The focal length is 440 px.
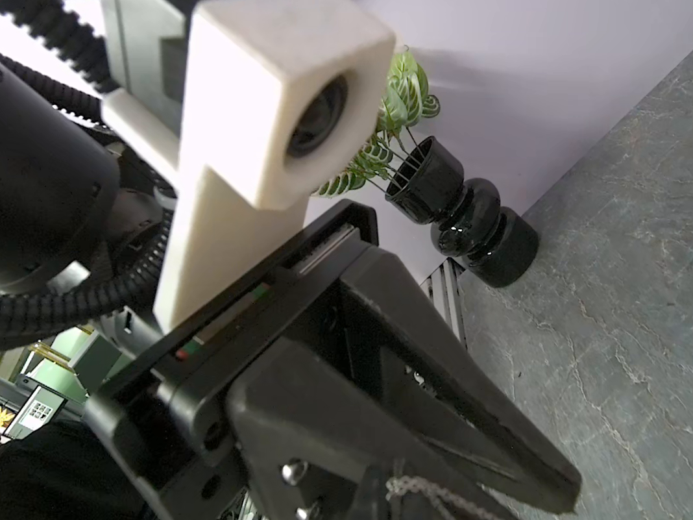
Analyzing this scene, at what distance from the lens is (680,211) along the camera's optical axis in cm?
36.8

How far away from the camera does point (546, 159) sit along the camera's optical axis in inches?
23.41

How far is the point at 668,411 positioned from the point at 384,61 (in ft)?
1.078

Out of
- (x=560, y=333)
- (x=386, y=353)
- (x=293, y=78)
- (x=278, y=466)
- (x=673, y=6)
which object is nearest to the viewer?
(x=293, y=78)

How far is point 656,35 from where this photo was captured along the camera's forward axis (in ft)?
1.657

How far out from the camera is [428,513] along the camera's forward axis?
78mm

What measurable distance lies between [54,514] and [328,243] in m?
2.115

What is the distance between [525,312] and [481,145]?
0.790 feet

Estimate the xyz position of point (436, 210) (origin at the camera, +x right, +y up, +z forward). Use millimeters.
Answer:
(106, 54, 495)

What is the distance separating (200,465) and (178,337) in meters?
0.033

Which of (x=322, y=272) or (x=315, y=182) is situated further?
(x=322, y=272)

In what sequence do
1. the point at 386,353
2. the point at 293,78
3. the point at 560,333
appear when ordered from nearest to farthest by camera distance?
the point at 293,78 < the point at 386,353 < the point at 560,333

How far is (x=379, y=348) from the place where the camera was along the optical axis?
0.469 ft

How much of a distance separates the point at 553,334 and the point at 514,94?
311mm

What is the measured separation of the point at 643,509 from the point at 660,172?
0.989 feet

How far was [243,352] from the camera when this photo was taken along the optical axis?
12.5cm

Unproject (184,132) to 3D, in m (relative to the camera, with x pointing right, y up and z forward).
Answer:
(-0.032, 0.024, 0.089)

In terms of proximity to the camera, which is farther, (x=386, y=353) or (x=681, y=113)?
(x=681, y=113)

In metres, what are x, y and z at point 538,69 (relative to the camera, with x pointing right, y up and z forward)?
(0.254, 0.233, 0.544)

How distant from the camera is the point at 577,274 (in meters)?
0.437

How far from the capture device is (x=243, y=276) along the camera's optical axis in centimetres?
13.9

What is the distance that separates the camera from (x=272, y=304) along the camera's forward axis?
136mm
